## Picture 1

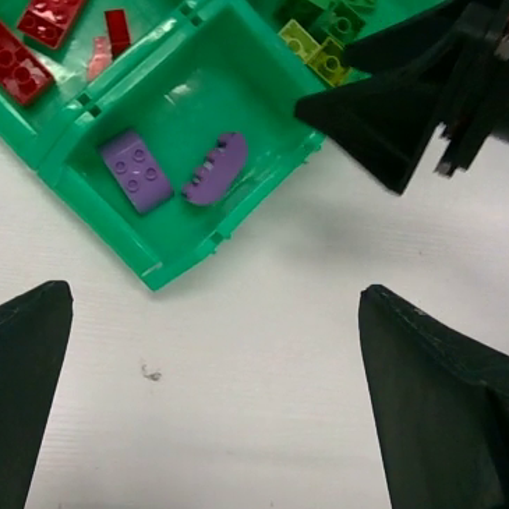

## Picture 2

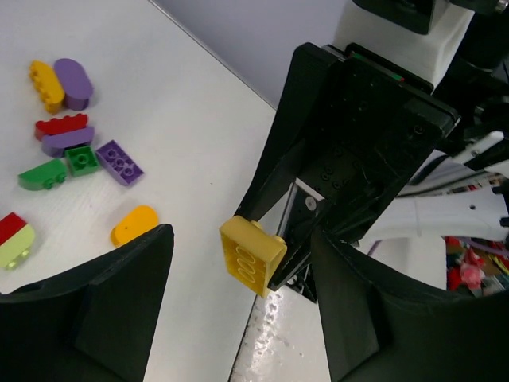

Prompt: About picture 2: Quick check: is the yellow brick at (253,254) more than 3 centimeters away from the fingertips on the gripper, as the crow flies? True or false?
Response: false

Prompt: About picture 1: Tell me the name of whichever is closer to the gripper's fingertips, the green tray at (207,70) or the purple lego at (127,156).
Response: the purple lego

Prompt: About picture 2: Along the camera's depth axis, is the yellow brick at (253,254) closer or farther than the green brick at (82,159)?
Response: closer

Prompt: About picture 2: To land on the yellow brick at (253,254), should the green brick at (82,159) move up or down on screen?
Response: down

